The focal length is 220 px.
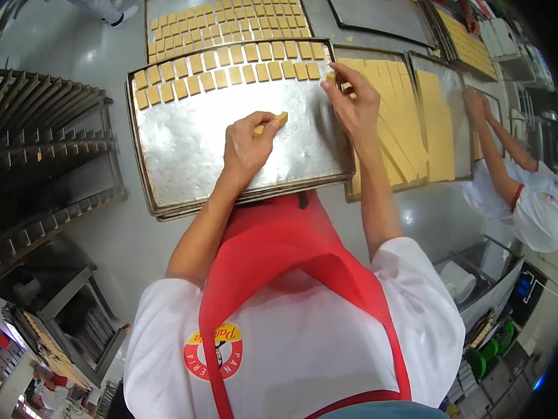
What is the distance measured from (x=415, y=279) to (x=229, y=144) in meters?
0.349

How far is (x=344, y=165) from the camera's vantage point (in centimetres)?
45.4

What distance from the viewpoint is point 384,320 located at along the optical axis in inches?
7.88

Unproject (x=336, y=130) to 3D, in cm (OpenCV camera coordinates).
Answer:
(12.7, -17.0, 43.4)

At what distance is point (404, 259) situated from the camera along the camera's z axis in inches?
11.61

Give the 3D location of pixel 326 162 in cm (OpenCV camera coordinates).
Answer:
(10.3, -10.0, 44.8)

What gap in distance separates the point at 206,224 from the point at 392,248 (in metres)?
0.317

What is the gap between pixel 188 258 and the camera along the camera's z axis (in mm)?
335

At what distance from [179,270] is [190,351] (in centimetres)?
18.7

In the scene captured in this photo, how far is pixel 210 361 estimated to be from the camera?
0.162m

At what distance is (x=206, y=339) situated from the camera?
185 millimetres

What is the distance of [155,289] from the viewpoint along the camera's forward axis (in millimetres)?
259

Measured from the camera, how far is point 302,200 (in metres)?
0.607

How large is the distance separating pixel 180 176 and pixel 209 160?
7.1 centimetres

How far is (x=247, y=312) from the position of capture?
7.95 inches

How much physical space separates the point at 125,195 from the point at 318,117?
1245mm

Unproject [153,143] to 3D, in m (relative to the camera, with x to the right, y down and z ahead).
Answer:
(-0.253, -0.138, 0.371)
